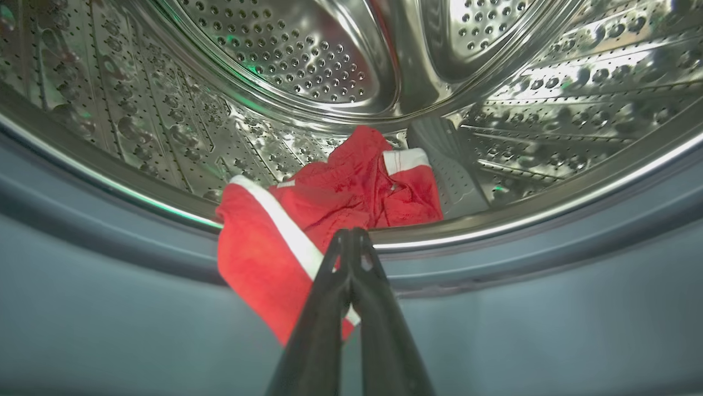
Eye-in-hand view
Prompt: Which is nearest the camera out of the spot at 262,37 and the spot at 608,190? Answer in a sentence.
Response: The spot at 608,190 is closest.

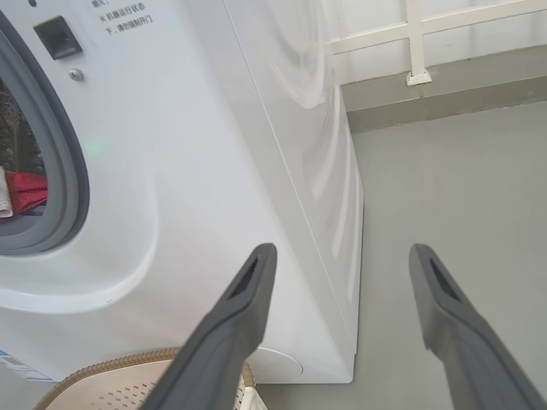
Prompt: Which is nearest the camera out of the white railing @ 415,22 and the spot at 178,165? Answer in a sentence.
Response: The spot at 178,165 is closest.

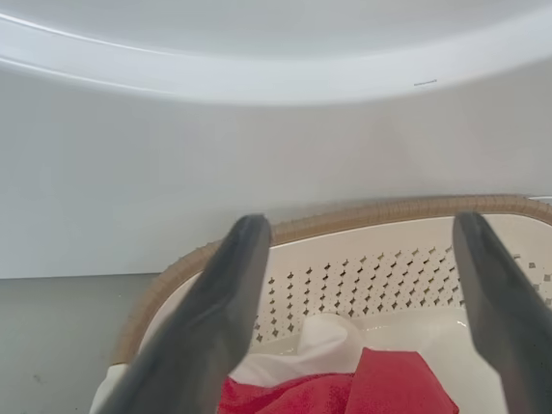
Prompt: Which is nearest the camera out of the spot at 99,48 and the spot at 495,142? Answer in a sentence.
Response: The spot at 99,48 is closest.

